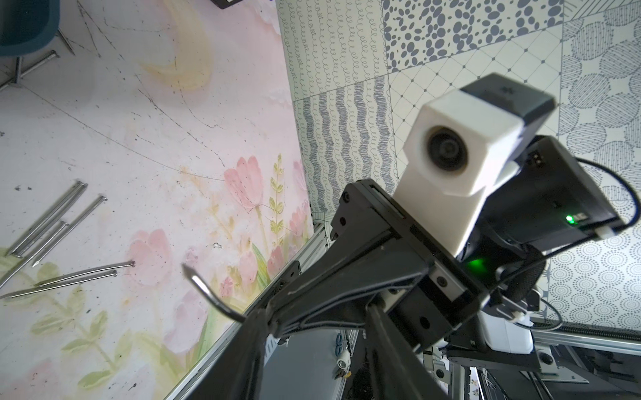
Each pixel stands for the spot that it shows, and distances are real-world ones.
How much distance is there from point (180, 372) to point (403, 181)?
373 mm

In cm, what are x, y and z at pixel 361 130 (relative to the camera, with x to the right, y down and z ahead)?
(13.2, -17.7, 65.8)

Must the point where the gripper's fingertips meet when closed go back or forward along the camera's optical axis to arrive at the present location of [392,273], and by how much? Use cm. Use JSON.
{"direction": "forward", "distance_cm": 2.3}

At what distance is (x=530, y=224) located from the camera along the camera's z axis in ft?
0.513

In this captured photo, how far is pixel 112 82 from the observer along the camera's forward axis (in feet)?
0.841

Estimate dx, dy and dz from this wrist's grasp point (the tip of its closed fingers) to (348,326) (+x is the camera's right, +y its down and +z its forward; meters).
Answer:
(0.021, 0.028, 0.049)

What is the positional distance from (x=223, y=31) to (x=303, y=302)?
0.482 m

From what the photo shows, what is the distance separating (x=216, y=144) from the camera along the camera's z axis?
0.387m

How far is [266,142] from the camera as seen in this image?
0.517 meters

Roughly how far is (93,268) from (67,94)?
0.166m

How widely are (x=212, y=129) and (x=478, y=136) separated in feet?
1.282

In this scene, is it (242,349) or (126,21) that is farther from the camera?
(126,21)

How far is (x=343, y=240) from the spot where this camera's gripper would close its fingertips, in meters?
0.047

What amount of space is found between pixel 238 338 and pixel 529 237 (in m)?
0.205

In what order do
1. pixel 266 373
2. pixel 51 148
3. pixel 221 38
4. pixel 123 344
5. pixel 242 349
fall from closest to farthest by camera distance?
pixel 242 349 → pixel 51 148 → pixel 123 344 → pixel 221 38 → pixel 266 373

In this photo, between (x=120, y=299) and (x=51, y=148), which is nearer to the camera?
(x=51, y=148)

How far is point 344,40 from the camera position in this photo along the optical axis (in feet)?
2.023

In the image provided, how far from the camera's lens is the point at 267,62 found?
1.767ft

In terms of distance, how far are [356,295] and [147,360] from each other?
30.6 centimetres

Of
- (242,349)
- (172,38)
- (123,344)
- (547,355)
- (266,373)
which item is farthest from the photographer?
(547,355)

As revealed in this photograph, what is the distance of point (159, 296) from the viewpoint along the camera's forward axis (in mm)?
288

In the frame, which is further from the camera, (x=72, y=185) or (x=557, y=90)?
(x=557, y=90)

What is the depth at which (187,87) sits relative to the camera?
0.342 m

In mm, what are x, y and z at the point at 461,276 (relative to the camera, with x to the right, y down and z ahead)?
(83, 44, 127)

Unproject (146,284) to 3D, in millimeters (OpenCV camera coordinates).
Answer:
(-208, 103, 275)

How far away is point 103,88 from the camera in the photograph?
0.814 ft

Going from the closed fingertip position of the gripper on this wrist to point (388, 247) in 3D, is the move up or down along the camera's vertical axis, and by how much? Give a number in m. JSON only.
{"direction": "up", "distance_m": 0.023}
